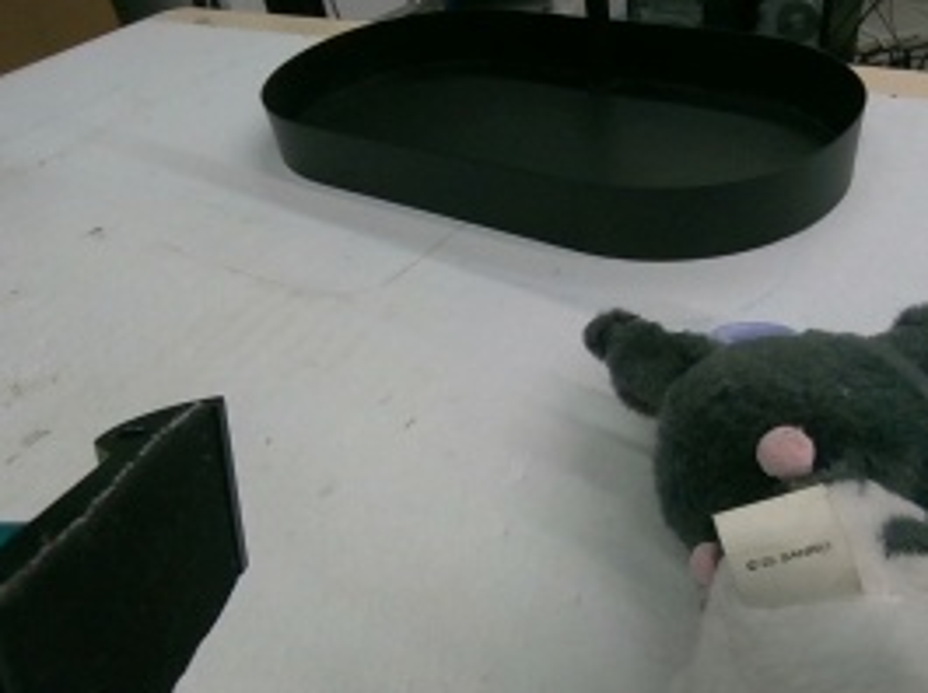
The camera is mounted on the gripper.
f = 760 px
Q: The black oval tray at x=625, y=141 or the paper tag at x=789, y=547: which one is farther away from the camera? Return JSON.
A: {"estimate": "black oval tray"}
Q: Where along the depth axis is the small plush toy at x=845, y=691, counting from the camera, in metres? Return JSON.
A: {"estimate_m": 0.108}
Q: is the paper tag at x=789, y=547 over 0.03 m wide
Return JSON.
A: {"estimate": false}
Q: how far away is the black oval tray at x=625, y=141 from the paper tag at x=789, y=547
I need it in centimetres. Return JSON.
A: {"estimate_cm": 27.8}
